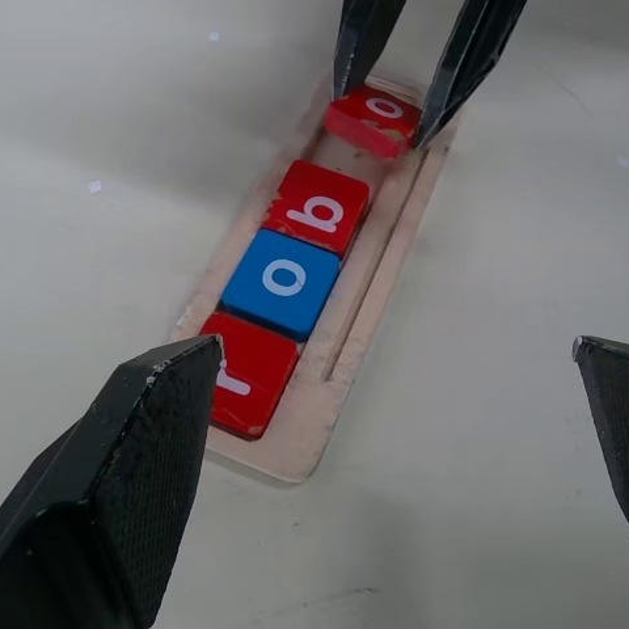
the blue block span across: 30 millimetres
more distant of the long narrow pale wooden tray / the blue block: the blue block
